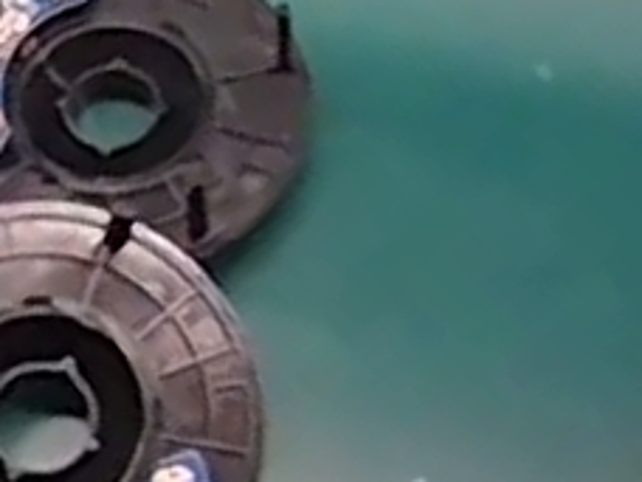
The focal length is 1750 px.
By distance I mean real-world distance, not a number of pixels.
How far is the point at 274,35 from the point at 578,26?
0.086m

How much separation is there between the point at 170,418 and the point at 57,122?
9.0cm

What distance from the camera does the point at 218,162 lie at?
1.499ft

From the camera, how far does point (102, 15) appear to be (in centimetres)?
47.1

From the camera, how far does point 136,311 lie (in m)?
0.426

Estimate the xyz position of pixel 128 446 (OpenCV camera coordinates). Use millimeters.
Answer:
(-46, 49, 416)

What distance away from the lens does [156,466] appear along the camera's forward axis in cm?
41.3

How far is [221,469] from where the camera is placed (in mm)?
417

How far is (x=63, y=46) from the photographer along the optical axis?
47.8cm

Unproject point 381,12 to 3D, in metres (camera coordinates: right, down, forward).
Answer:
(0.017, -0.063, 0.489)

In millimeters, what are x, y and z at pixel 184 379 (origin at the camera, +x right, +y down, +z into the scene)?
(-33, 33, 422)

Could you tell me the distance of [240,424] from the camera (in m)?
0.423

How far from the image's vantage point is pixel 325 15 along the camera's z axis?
1.616 ft

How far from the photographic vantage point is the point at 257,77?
46.3 cm
